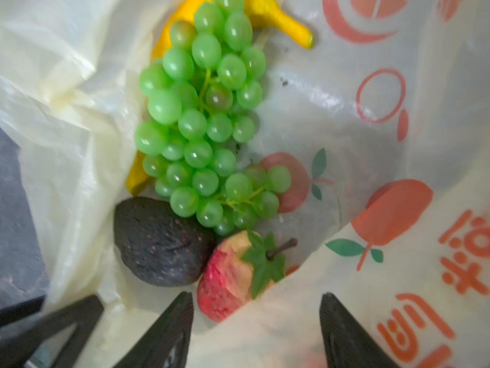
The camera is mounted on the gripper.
Prompt: Is it the dark green fruit located at (x=166, y=246) or the grape sprig located at (x=201, y=88) that's closer to the gripper fingers?
(A) the grape sprig
(B) the dark green fruit
Response: (B) the dark green fruit

